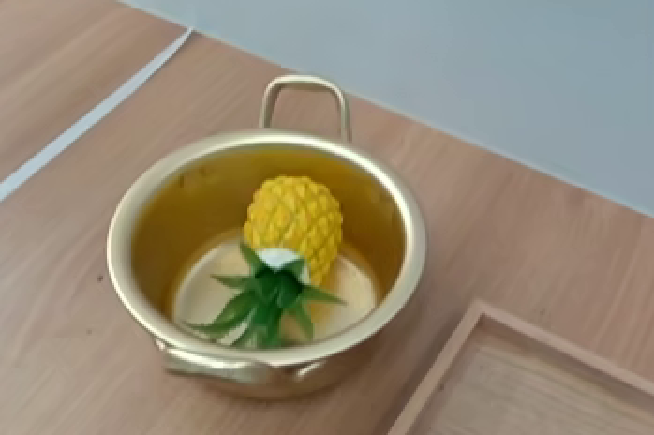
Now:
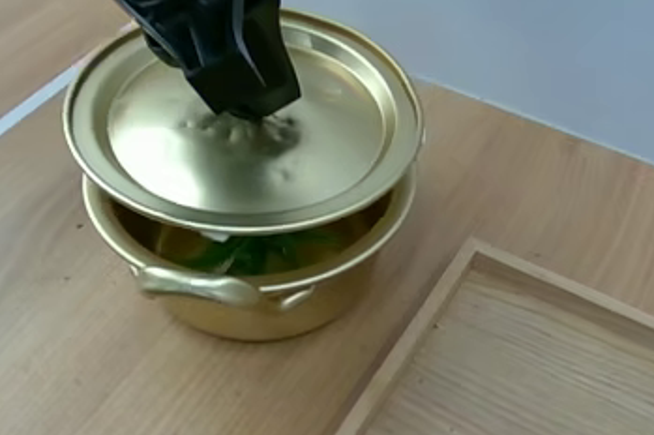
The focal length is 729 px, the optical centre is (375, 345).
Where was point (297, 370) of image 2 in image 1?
[309, 428]
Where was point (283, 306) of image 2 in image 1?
[297, 377]
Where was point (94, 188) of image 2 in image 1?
[120, 263]
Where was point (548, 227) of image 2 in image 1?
[552, 284]
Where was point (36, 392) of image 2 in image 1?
out of view
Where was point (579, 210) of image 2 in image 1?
[583, 267]
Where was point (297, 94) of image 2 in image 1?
moved
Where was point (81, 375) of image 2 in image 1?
[103, 431]
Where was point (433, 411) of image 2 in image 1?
out of view
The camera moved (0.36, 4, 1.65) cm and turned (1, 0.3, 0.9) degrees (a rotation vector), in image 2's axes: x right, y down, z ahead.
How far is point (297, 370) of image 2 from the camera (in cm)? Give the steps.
Match in image 1: (309, 428)
Lens distortion: small
Corrected for the turn = (309, 428) rotated by (-1, -0.3, -0.9) degrees = (306, 442)
Shift in y = 442 - 370 = 72 px
Pixels from centre = 442 - 345 = 97 px
Depth = (focal length × move down - pixels from centre × move ahead) / shift = (729 × 4 - 97 × 1.65) / 72 = (2916 - 160.05) / 72 = 2755.95 / 72 = 38.3 cm
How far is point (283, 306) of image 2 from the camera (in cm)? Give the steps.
Match in image 1: (297, 377)
Lens distortion: small
Corrected for the turn = (297, 377) rotated by (-1, -0.3, -0.9) degrees = (294, 391)
Shift in y = 391 - 306 = 85 px
Pixels from centre = 391 - 345 = 46 px
Depth = (focal length × move down - pixels from centre × move ahead) / shift = (729 × 4 - 46 × 1.65) / 85 = (2916 - 75.9) / 85 = 2840.1 / 85 = 33.4 cm
